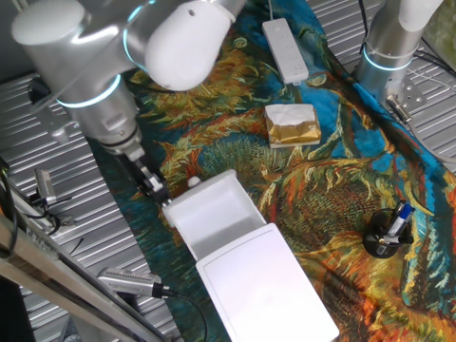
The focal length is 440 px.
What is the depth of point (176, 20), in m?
0.542
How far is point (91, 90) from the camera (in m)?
0.623
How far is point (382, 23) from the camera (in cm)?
98.6
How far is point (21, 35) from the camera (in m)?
0.545
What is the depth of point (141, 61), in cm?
57.1
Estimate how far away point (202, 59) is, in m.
0.579
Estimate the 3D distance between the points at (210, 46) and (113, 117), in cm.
20.6
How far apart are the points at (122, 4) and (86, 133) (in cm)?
21.9
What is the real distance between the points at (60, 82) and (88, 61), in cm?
5.1
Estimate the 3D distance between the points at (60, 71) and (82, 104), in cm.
7.1
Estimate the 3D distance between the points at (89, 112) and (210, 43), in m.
0.222
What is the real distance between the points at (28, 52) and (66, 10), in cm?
7.9
